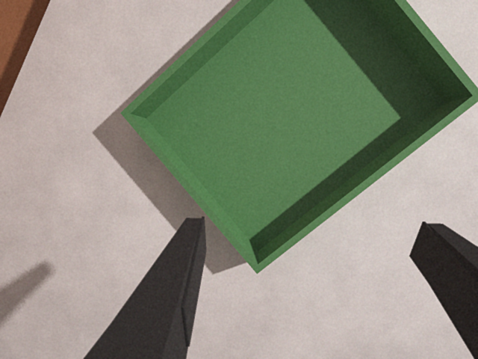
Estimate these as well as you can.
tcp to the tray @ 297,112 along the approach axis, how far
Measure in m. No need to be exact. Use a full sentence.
The approach depth from the fingertips to the tray @ 297,112 is about 0.24 metres.
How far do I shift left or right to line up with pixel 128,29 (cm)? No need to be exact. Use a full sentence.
The off-center distance of pixel 128,29 from the gripper centerline is 16 centimetres left.
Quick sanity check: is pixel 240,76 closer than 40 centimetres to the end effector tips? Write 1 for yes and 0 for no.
1
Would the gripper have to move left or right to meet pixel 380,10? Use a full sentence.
The side of the gripper that pixel 380,10 is on is the right.
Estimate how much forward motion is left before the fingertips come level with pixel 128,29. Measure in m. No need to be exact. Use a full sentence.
Pixel 128,29 lies ahead of the gripper tips, along the gripper axis, by 0.29 metres.
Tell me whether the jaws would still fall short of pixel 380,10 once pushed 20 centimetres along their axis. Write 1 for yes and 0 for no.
1
